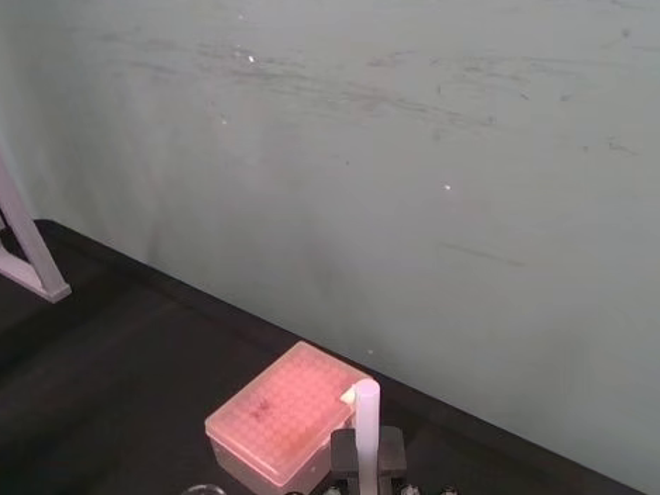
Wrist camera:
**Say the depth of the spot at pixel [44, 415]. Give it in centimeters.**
around 51.9 cm

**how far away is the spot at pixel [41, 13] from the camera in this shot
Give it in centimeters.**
around 109.4 cm

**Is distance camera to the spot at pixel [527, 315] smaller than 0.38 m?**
nope

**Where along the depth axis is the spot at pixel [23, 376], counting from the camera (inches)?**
around 22.2 in

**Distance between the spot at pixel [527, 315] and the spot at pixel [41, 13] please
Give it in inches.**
around 42.0 in

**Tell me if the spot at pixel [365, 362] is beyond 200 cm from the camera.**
nope

